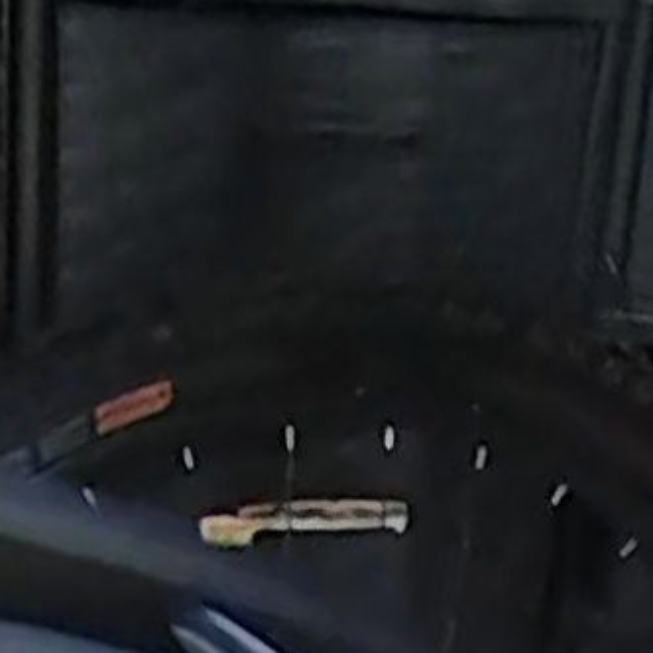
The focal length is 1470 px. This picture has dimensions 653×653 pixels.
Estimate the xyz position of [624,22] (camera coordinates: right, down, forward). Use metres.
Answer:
(0.166, -0.169, 0.823)

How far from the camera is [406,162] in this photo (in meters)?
0.79

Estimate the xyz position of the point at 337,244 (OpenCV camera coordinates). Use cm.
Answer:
(0.6, -4.3, 77.6)

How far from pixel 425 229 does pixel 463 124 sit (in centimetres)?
6.0

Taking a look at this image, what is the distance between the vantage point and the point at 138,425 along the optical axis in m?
0.69

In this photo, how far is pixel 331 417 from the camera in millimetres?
740

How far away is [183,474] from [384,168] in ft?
0.64

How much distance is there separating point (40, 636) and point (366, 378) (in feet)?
0.70

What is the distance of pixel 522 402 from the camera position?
76.9 cm

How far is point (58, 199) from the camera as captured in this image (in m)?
0.79

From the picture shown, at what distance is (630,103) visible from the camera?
0.84 meters

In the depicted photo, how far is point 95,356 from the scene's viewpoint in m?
0.69

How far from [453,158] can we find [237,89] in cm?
12.4

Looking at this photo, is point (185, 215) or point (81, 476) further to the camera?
point (185, 215)

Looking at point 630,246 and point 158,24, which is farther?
point 630,246

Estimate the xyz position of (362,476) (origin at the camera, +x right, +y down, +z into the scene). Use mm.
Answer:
(19, 80, 782)

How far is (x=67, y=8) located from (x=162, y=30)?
49mm

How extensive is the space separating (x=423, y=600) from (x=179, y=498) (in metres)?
0.16

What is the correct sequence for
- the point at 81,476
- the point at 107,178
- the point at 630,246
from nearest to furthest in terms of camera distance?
the point at 81,476 < the point at 107,178 < the point at 630,246

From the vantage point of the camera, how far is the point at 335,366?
71.9 centimetres

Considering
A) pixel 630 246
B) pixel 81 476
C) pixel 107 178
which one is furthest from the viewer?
pixel 630 246

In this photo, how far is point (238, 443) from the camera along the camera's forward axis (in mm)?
735
